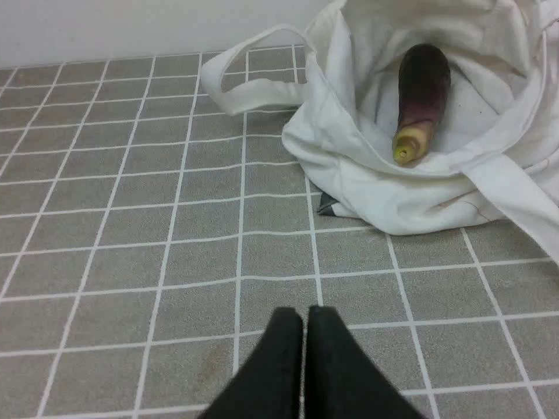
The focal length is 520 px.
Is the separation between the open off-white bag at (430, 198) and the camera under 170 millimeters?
Nope.
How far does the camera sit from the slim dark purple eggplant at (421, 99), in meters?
0.377 meters, roughly.
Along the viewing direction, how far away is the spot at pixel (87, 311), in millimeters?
295 millimeters, roughly.
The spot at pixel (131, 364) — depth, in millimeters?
268 millimeters or so.
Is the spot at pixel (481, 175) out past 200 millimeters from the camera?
Yep.
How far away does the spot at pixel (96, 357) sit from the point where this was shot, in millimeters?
Around 272 millimeters.
